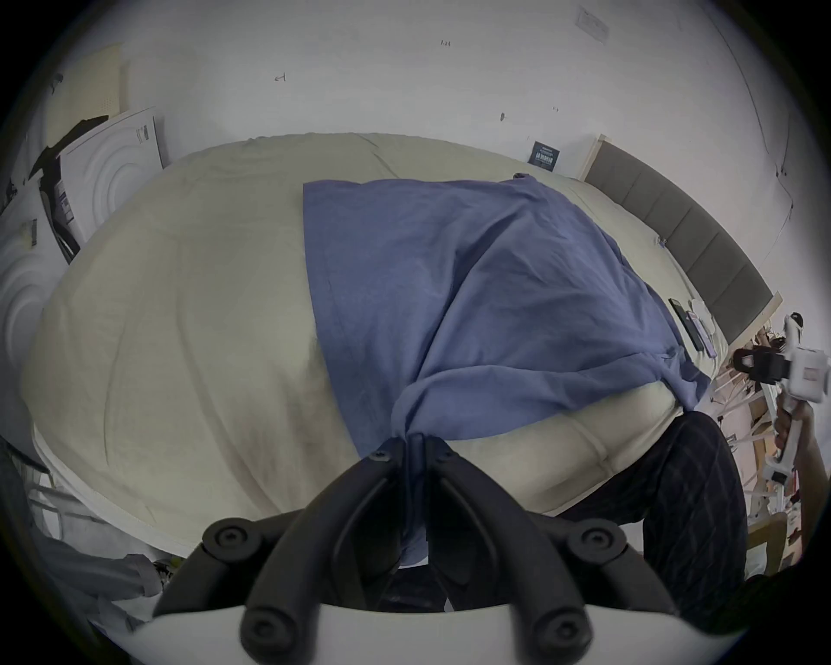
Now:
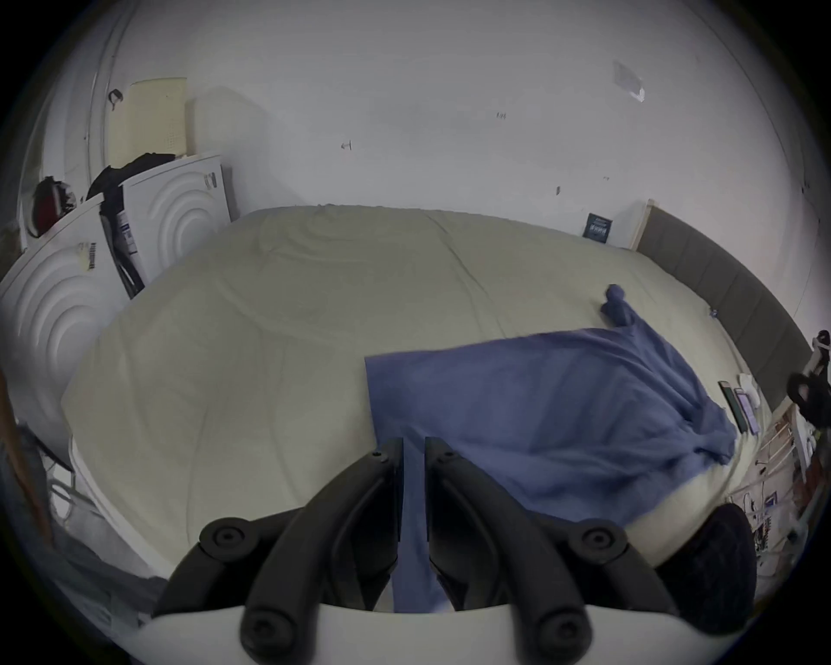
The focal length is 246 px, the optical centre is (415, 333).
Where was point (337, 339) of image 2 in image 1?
[243, 228]
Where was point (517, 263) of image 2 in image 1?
[443, 168]
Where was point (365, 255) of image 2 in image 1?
[285, 167]
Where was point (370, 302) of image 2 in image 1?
[280, 198]
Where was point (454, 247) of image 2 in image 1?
[378, 156]
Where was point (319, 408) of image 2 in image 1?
[216, 282]
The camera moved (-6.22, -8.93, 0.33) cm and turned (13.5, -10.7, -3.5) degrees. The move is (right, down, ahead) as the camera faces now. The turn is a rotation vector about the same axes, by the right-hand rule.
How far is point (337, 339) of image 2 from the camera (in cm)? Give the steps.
Same point in image 1: (243, 228)
Lens distortion: too large to triangulate
Depth by eye ~ 30.9 cm
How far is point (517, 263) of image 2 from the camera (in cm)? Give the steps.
Same point in image 1: (443, 168)
Lens distortion: too large to triangulate
Depth by eye ~ 54.9 cm
